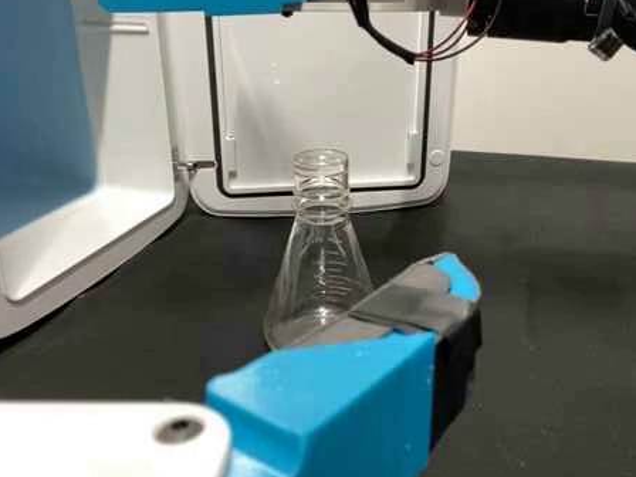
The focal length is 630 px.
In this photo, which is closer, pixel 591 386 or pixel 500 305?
pixel 591 386

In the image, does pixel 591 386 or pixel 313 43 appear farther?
pixel 313 43

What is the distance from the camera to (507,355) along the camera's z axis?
41.6cm

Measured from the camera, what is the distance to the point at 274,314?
1.337ft

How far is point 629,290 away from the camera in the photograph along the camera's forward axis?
0.491 m

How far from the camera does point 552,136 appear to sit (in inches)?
30.20

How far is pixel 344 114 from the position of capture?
0.606m

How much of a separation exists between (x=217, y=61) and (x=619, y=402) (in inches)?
16.47

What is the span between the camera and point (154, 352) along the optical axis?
0.430 m

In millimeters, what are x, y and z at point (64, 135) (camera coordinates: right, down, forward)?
(-237, -97, 612)

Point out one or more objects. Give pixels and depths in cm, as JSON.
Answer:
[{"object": "white incubator", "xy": [4, 95], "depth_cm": 60.1}]

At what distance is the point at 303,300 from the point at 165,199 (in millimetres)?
261

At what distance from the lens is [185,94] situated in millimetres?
577

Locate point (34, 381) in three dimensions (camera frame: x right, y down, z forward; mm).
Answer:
(-171, 86, 406)

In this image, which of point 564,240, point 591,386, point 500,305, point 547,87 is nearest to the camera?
point 591,386

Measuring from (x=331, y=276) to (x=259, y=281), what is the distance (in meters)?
0.135

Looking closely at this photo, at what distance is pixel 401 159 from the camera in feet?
2.082

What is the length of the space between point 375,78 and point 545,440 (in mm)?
369
